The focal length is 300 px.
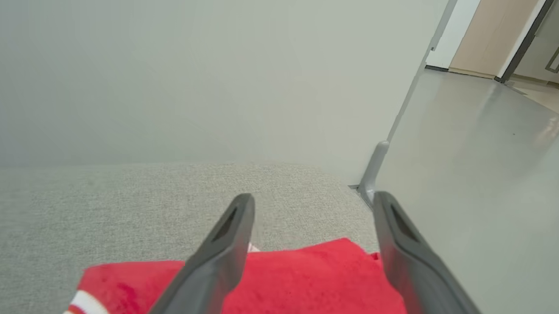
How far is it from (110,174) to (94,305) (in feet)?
0.747

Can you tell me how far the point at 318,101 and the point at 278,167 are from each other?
35.6cm

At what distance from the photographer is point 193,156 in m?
0.671

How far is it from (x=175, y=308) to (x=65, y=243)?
0.225m

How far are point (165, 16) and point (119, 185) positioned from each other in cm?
33.8

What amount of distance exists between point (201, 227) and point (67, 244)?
10.3 cm

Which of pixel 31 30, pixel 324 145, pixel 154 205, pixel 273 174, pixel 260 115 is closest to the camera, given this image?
pixel 154 205

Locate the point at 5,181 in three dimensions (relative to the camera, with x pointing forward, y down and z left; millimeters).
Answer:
(291, 23, 257)

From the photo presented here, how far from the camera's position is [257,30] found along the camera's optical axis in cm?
58.4

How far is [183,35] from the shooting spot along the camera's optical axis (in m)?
0.549

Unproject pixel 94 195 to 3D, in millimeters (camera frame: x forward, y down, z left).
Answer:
(292, 37, 174)

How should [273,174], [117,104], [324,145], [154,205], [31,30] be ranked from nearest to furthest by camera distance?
[154,205] < [273,174] < [31,30] < [117,104] < [324,145]

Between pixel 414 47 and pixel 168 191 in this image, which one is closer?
pixel 168 191

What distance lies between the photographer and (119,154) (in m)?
0.621

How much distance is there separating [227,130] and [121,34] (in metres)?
0.255

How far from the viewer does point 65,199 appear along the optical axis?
281mm

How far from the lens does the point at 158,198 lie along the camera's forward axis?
30.5cm

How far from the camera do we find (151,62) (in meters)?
0.554

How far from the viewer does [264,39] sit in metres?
0.599

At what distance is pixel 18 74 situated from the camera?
1.635 feet

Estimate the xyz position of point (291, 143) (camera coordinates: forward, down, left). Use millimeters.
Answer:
(745, -31, -30)

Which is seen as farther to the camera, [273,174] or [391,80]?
[391,80]

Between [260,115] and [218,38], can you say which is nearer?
[218,38]
